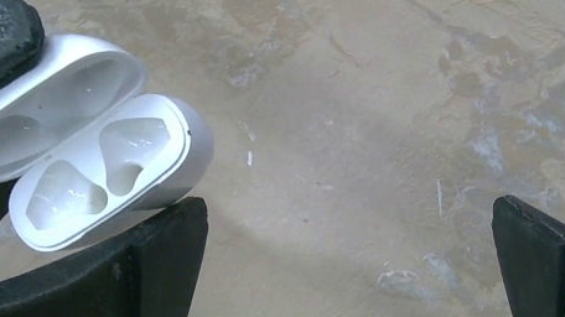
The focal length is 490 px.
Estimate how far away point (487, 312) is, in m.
0.24
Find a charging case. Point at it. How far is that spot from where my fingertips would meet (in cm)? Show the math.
Where the fingertips would meet: pixel (348, 207), depth ~ 15.0 cm
Charging case: pixel (100, 154), depth ~ 10.9 cm
Ahead = object depth - fingertip depth = 10.9 - 15.0 = -4.1 cm
Right of the fingertips ~ -5.6 cm
Down from the fingertips ~ -1.6 cm
Distance = sqrt(ahead**2 + right**2 + down**2) = sqrt((-4.1)**2 + (-5.6)**2 + (-1.6)**2) = 7.1 cm
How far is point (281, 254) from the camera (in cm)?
26.8
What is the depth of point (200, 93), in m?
0.32
